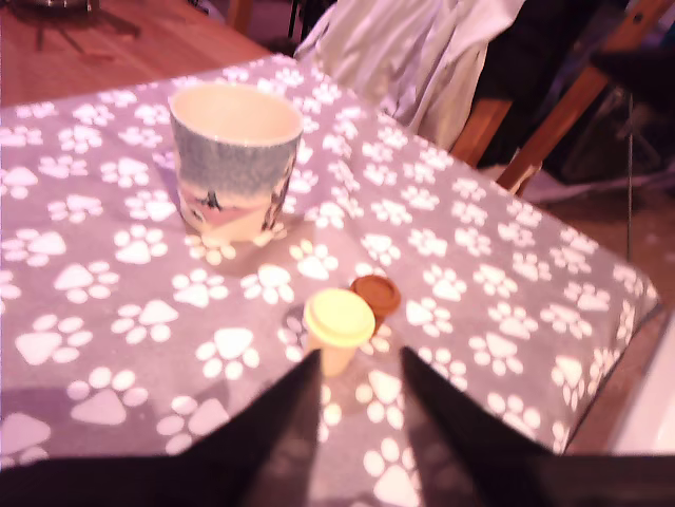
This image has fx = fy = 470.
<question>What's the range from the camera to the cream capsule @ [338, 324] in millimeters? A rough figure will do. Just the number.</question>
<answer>234</answer>
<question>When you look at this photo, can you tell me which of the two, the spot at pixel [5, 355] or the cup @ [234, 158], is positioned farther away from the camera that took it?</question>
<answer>cup @ [234, 158]</answer>
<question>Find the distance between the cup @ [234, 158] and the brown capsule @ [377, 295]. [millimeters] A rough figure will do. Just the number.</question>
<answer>115</answer>
